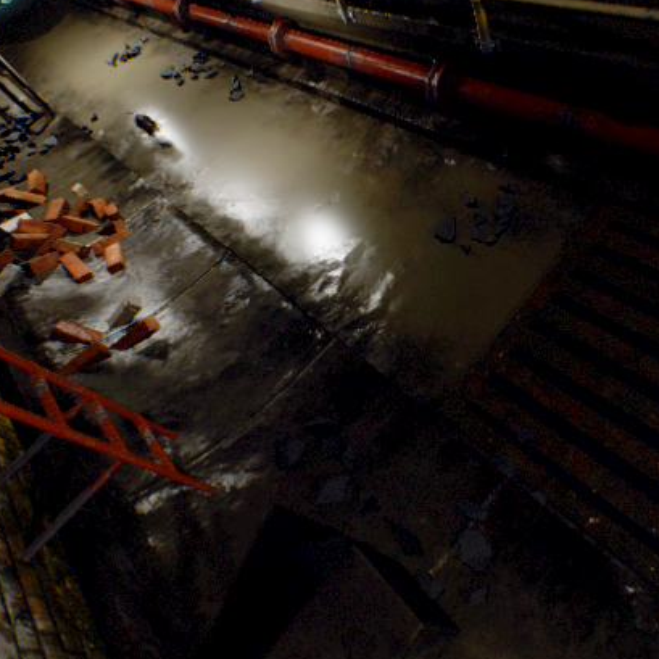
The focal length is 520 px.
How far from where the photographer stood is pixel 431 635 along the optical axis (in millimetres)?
1885

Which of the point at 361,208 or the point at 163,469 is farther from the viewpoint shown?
the point at 361,208

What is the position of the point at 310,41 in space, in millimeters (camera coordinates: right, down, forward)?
(-164, -2523, 4230)

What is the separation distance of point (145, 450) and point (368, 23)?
3.01 m

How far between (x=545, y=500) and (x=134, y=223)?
3.85m

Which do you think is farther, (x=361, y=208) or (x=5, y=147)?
(x=5, y=147)

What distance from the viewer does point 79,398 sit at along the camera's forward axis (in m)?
3.29

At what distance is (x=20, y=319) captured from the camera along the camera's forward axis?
3.93 metres

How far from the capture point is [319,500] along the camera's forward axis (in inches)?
102

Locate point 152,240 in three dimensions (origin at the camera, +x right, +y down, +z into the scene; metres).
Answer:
(-1.42, -0.76, 4.35)

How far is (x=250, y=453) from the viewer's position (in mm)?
2908

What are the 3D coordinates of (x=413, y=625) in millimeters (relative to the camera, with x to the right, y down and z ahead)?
(281, 918, 1759)

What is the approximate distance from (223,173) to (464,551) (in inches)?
147

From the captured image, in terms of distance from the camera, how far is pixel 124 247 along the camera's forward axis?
442 centimetres

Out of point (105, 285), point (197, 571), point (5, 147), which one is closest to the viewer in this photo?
point (197, 571)

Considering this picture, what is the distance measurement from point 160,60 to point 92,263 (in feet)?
11.9

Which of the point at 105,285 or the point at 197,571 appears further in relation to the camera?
the point at 105,285

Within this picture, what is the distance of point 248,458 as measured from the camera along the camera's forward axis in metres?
2.89

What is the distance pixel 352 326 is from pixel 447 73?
1.82 metres

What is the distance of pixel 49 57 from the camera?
817cm

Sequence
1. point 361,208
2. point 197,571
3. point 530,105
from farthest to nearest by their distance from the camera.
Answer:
1. point 361,208
2. point 530,105
3. point 197,571

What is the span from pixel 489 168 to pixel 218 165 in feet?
8.47

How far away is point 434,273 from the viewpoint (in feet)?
10.5
